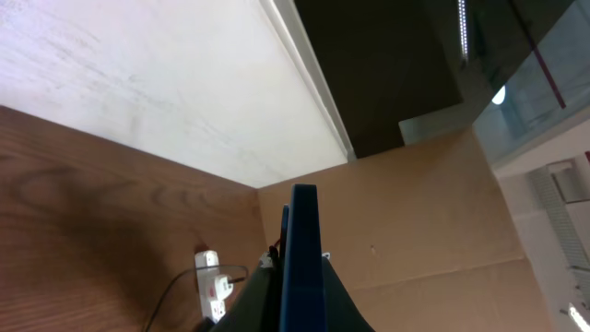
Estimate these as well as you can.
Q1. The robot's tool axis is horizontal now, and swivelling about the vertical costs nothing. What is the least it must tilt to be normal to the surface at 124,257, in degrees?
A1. 90 degrees

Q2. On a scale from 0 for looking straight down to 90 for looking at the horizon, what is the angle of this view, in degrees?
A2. 77 degrees

